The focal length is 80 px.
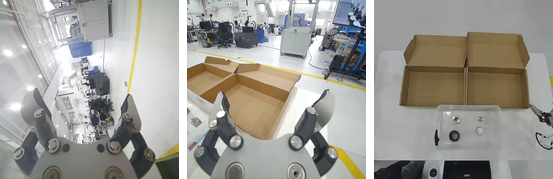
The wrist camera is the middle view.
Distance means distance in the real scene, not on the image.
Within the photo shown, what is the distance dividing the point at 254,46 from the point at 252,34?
2.214 ft

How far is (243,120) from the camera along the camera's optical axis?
0.308 meters

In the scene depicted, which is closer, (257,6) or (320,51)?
(320,51)

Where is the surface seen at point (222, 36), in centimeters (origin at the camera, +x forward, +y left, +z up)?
(319.5, 240.8, 233.0)

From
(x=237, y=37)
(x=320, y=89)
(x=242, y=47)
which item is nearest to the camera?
(x=320, y=89)

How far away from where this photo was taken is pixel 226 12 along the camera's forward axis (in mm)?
5016

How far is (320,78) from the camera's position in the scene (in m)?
1.859

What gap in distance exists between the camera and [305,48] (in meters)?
2.669

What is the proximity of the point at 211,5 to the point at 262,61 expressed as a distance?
702.7cm

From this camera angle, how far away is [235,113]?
33.1 cm

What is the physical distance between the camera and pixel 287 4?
5496 millimetres

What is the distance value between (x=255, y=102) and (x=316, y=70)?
216.8 centimetres

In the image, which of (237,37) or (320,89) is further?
(237,37)

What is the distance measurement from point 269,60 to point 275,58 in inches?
10.90

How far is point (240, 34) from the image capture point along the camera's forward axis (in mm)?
3236

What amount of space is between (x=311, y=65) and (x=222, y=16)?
24.048 ft

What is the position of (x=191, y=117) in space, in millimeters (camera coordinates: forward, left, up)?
(292, 354, -118)

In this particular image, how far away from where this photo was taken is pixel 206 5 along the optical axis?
4534mm

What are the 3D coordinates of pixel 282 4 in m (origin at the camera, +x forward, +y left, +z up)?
(5.543, -0.511, 6.422)

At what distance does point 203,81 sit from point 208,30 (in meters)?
4.676

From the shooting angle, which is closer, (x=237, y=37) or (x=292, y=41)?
(x=292, y=41)

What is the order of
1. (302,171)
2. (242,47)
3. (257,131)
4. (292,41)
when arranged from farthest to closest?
(242,47), (292,41), (257,131), (302,171)

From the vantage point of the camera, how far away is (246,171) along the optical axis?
0.044 m
